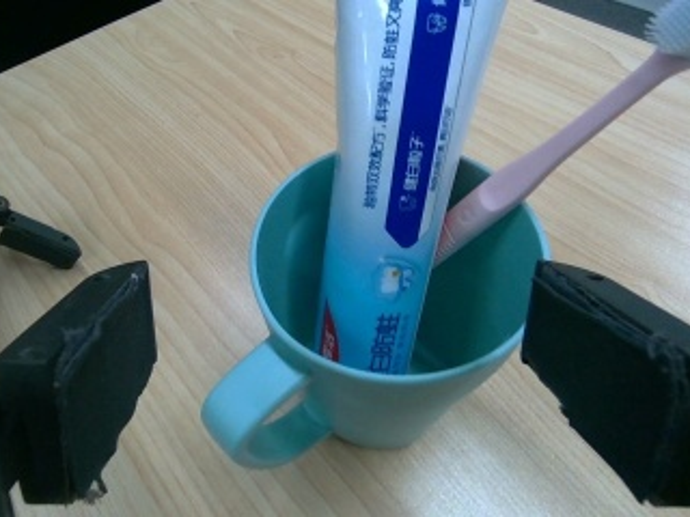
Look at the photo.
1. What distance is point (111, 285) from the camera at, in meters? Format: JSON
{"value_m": 0.08}
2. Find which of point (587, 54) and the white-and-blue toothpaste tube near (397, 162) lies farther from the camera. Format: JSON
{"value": "point (587, 54)"}
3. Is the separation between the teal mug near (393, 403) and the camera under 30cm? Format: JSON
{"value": true}
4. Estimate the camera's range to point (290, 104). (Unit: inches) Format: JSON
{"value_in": 13}
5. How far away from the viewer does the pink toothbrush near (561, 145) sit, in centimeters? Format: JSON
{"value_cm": 13}
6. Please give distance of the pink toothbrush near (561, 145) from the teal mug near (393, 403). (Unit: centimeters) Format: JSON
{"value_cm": 9}
